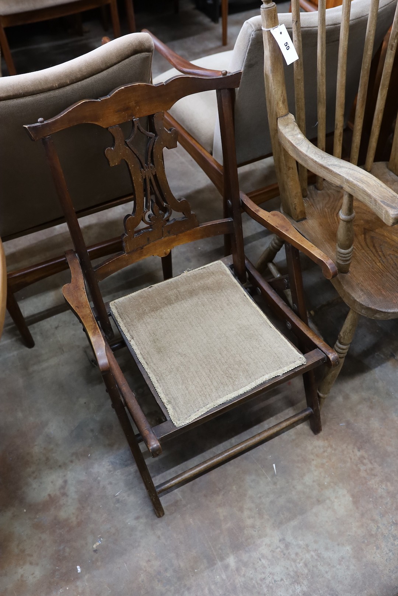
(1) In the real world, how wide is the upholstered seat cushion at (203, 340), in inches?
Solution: 15.2 inches.
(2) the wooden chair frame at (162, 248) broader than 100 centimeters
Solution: Nope.
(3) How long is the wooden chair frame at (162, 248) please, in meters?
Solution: 0.892 meters.
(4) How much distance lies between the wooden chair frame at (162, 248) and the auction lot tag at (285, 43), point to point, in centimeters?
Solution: 55.8 centimeters.
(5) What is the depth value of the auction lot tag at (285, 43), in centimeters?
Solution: 167.1 centimeters.
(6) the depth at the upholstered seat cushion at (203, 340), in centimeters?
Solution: 174.5 centimeters.
